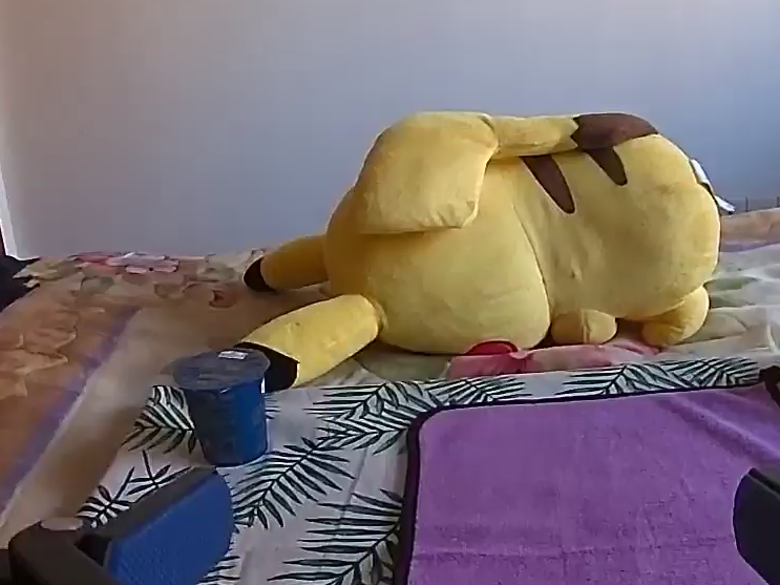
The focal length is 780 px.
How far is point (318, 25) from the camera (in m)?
1.541
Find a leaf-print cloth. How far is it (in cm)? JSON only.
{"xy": [324, 513], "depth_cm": 44.6}
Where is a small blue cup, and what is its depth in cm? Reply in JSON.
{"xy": [222, 408], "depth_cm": 47.5}
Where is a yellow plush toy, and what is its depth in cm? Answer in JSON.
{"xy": [513, 239], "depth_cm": 68.0}
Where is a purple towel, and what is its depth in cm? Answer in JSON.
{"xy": [608, 513], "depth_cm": 42.8}
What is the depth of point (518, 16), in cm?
155.6
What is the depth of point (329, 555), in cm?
40.8
